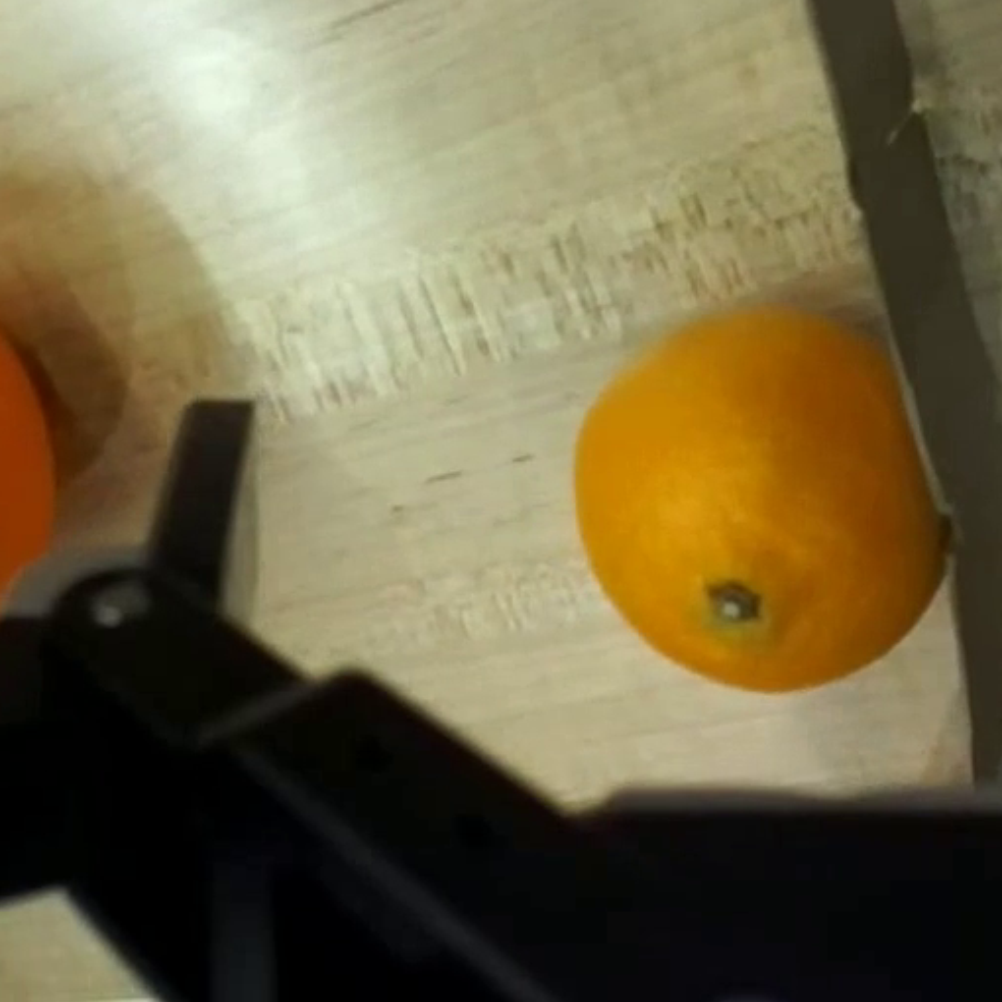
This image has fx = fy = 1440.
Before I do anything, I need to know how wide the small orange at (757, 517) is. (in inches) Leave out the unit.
1.9

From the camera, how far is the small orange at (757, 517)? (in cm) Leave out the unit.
19.1

